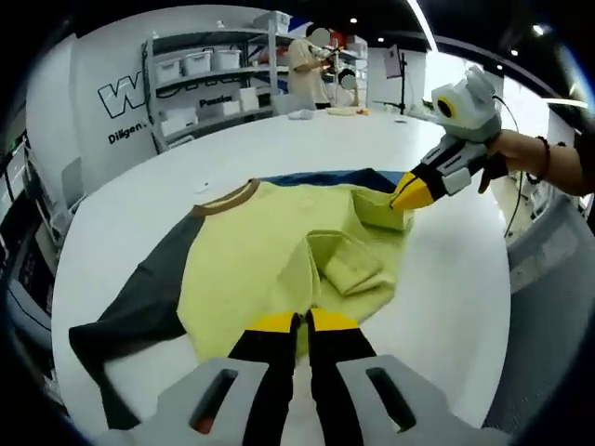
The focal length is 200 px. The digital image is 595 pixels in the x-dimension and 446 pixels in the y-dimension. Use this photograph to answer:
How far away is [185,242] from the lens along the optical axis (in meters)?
0.246

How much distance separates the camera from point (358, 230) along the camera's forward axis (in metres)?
0.236

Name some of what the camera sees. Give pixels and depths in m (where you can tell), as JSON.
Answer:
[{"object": "dark grey sleeve", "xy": [139, 311]}, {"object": "brown collar", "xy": [228, 196], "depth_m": 0.343}, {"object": "white round table", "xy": [456, 279], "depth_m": 0.182}, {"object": "blue sleeve", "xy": [316, 177], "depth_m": 0.371}, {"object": "yellow-green shirt", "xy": [251, 251], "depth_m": 0.235}, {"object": "person", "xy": [307, 60], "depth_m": 1.251}]

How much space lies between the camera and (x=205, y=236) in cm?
25.6

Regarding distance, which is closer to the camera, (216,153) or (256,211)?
(256,211)

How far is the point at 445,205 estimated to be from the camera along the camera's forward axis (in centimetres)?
30.9

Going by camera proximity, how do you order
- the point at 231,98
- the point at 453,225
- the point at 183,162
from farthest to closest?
the point at 231,98, the point at 183,162, the point at 453,225

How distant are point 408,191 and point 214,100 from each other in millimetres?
2867

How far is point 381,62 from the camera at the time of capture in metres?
3.325

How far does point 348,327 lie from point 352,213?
0.166 m

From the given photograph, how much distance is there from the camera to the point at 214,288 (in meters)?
0.191

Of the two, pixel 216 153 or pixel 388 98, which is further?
pixel 388 98

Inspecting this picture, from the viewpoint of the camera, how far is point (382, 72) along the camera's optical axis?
3429 mm

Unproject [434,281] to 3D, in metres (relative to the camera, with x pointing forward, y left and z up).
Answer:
(0.186, -0.155, -0.068)

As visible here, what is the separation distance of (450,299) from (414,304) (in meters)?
0.051

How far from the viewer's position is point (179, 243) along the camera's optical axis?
244mm

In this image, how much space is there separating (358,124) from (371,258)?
0.892 m

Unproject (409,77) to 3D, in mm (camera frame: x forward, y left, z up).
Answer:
(3502, -2793, 3774)
